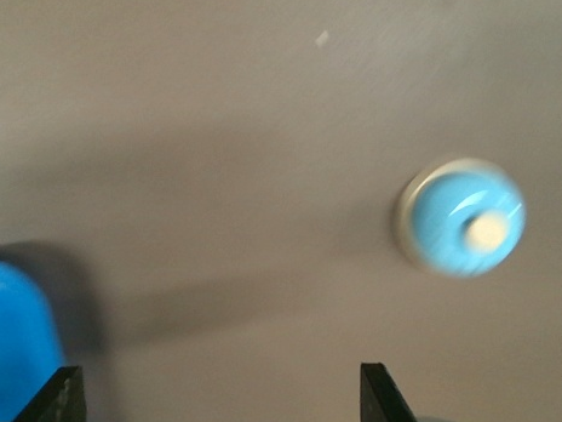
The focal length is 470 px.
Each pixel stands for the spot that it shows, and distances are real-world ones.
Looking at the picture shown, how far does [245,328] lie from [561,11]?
25.7 cm

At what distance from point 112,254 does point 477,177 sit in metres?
0.211

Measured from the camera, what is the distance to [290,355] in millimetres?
299

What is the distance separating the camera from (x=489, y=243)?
249 millimetres

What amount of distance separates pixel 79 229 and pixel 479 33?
0.254 m

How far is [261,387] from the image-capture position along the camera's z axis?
0.302 metres

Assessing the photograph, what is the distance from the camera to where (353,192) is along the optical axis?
0.279m

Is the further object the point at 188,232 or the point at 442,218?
the point at 188,232

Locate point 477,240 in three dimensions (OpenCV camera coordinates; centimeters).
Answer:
(10.2, 1.5, 24.8)

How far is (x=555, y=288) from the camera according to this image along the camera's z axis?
0.995 feet

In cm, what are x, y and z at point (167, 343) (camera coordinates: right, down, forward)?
(-7.1, 8.3, 29.0)

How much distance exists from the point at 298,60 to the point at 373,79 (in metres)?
0.044

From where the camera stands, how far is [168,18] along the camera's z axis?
9.77 inches

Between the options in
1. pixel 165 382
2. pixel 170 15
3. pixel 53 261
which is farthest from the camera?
pixel 165 382

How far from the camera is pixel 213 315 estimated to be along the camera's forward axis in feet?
0.946

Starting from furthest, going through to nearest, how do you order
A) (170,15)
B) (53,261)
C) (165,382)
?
(165,382)
(53,261)
(170,15)

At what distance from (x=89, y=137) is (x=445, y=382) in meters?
0.269

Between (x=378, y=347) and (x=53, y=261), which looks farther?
(x=378, y=347)

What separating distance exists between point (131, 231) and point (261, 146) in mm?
91

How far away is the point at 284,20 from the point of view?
25.4 cm

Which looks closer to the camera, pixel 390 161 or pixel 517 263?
pixel 390 161

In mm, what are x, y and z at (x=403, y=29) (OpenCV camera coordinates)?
(68, -100, 260)

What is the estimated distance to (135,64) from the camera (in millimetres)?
252
